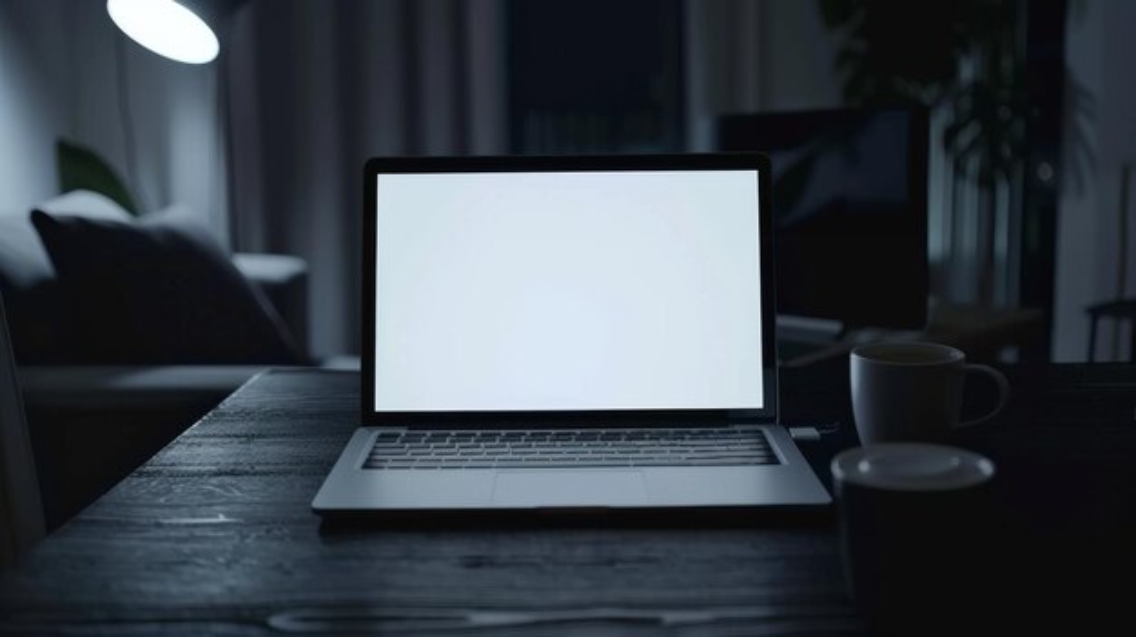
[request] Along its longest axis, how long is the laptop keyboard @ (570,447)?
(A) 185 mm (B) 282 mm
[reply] (B) 282 mm
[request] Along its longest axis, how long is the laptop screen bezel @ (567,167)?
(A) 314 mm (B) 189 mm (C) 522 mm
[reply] (A) 314 mm
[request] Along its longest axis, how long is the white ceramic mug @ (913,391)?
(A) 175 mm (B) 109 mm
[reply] (B) 109 mm
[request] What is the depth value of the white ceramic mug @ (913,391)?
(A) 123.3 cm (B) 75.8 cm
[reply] (A) 123.3 cm
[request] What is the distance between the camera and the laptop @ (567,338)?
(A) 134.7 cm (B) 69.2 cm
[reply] (A) 134.7 cm
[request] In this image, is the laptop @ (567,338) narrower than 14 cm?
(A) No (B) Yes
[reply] (A) No
